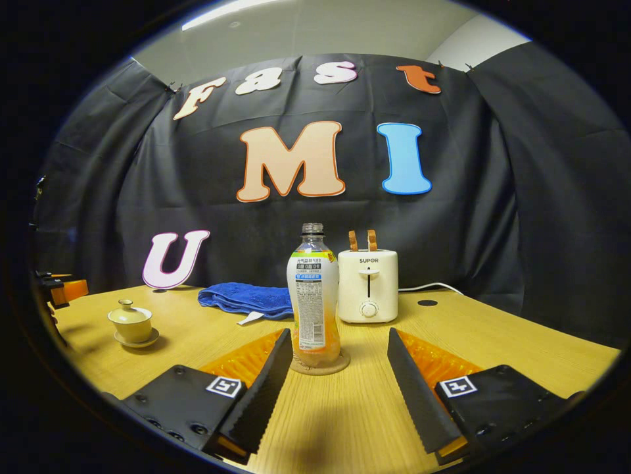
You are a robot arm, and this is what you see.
Q1. Work out how far the small round cork-coloured coaster at (339, 365) is from the camera's viewpoint. I need it in cm.
A1. 24 cm

Q2. distance from camera to the surface at (167, 224) in cm?
A2. 81 cm

Q3. I'd like the distance from the camera to the surface at (313, 395). I need it in cm.
A3. 18 cm

Q4. camera to the surface at (358, 234) distance pls
I need it in cm.
A4. 67 cm

Q5. Less than 140 cm from the camera: is that where the surface at (386, 196) is?
A5. yes

Q6. how far is it the surface at (461, 133) to the small round cork-coloured coaster at (339, 365)
I need it in cm.
A6. 89 cm

Q7. Which one is more distant from the lens: the surface at (467, 349) or the surface at (461, 133)?
A7. the surface at (461, 133)

